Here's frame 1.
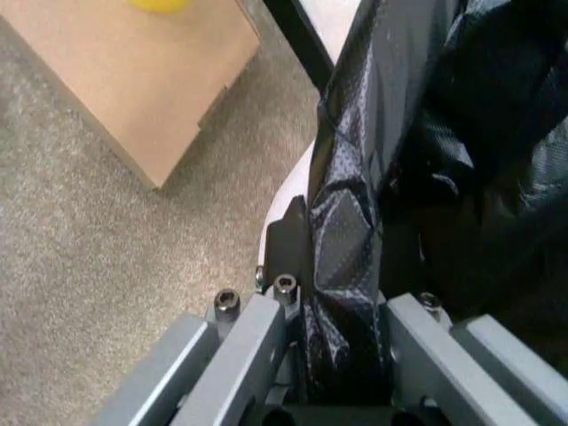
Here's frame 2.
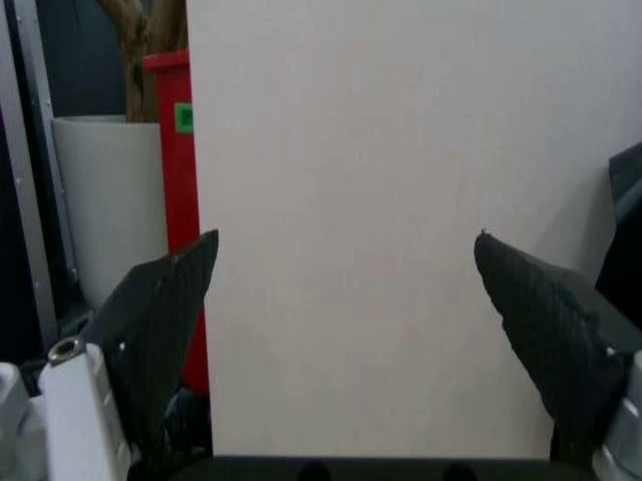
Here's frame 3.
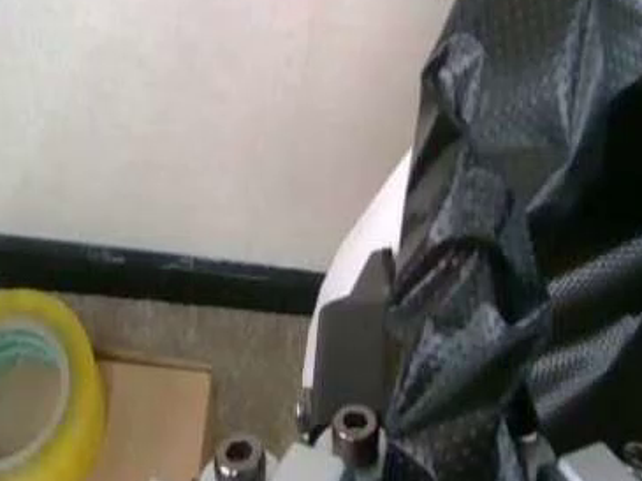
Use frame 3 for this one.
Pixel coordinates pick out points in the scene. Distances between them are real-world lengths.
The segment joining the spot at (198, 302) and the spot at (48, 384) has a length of 151 mm.
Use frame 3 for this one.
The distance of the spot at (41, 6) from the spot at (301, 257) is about 242 mm.
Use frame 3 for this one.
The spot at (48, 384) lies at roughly 424 mm from the camera.
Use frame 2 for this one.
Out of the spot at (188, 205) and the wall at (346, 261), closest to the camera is the wall at (346, 261).
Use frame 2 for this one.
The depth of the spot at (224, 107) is 410 mm.
